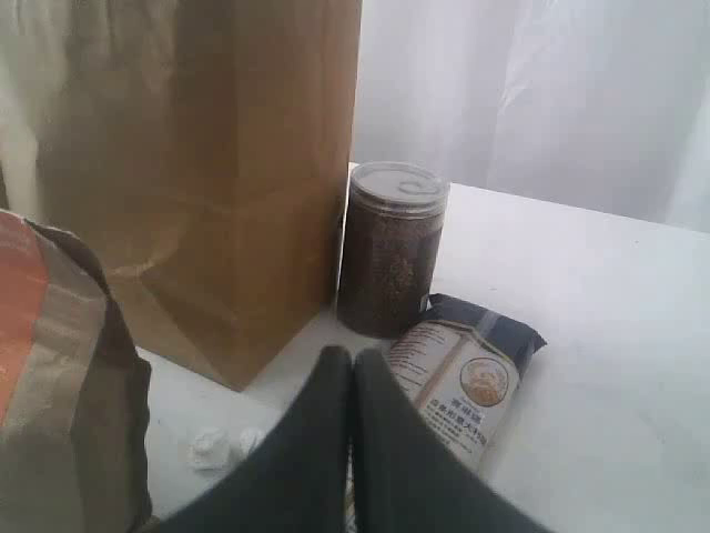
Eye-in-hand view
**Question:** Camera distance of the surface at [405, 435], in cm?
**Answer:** 8.2cm

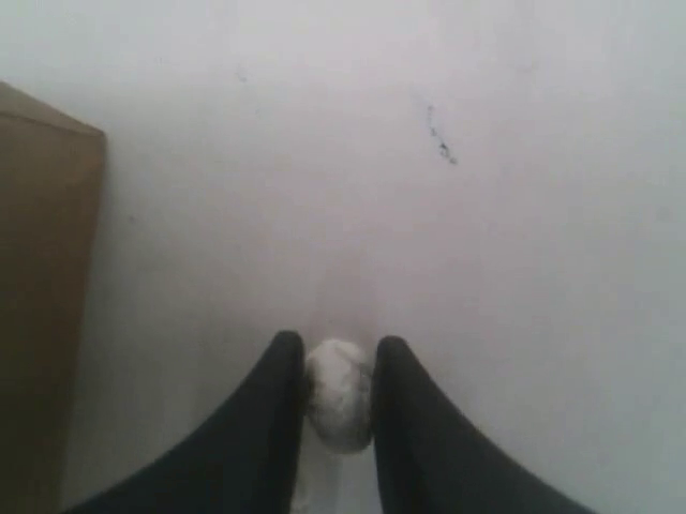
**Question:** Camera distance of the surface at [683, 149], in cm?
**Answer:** 12.0cm

